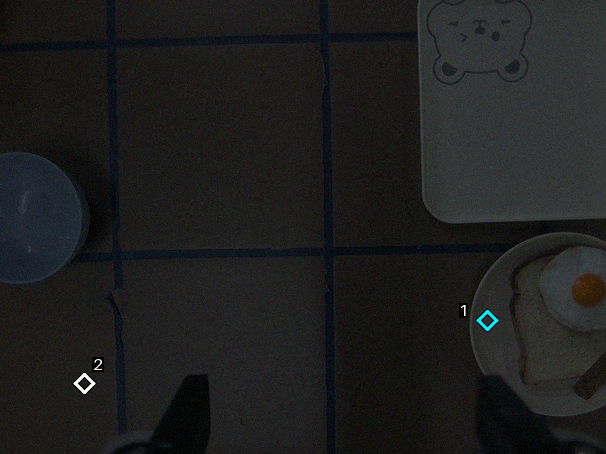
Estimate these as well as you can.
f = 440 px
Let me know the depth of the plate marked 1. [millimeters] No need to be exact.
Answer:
482 millimetres
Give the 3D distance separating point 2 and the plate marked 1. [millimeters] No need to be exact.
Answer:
462 millimetres
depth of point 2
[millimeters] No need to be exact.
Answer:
511 millimetres
